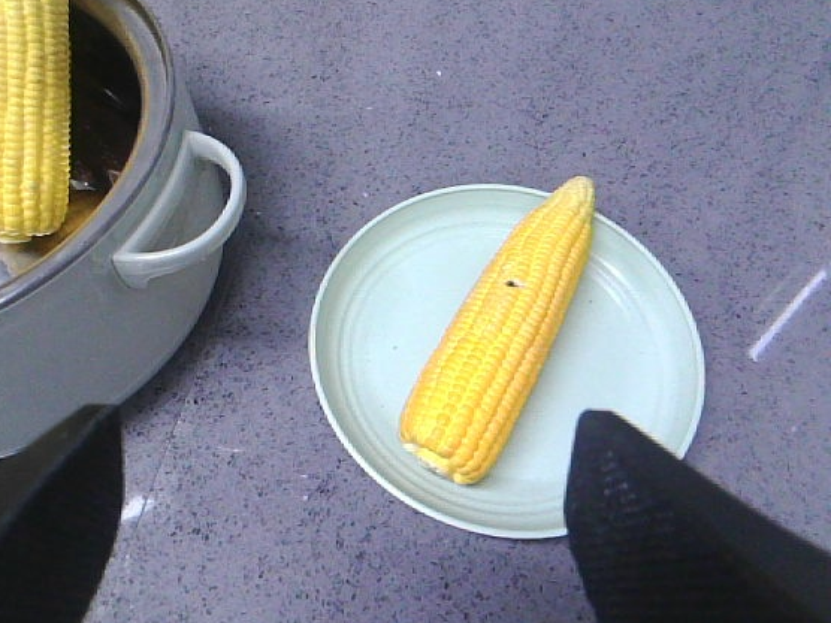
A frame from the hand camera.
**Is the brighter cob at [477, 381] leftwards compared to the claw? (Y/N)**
N

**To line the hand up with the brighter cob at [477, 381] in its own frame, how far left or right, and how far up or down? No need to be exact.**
You'd move 6 cm to the right and 10 cm down.

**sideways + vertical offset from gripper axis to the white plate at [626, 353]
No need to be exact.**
To center the white plate at [626, 353] on the tool axis, the gripper moves 14 cm to the right and 11 cm down.

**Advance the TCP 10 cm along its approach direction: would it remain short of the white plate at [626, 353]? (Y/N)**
Y

